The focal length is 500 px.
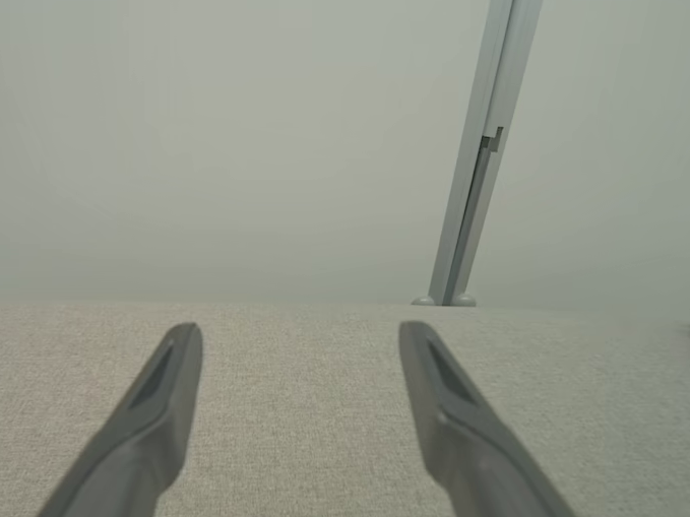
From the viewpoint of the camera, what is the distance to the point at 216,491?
242 mm

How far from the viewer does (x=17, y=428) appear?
0.880 ft

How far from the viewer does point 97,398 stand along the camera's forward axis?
0.976 feet

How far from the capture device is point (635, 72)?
2.374 ft

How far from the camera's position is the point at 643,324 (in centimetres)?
48.9

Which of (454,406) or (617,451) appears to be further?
(617,451)

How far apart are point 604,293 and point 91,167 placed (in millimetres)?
809

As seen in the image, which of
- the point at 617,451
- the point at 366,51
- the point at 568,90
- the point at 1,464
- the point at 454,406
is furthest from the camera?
the point at 568,90

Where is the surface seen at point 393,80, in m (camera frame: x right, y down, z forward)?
(0.062, -0.227, 0.657)

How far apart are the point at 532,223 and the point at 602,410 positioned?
0.497 metres

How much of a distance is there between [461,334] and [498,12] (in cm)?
45.6

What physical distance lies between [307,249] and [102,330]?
0.377m

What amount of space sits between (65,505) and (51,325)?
373 mm

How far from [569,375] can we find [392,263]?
407 millimetres

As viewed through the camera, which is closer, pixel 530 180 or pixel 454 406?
pixel 454 406

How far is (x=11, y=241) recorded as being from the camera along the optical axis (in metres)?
0.624

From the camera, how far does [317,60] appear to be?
0.625 m

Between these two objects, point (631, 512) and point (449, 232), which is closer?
point (631, 512)

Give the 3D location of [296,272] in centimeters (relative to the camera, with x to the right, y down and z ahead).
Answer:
(-7.2, 2.3, 73.7)

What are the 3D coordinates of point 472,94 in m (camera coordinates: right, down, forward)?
(0.169, -0.218, 0.690)

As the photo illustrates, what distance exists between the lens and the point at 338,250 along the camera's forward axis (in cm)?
73.8

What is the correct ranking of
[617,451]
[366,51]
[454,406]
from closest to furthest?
1. [454,406]
2. [617,451]
3. [366,51]

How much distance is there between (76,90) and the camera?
22.47 inches
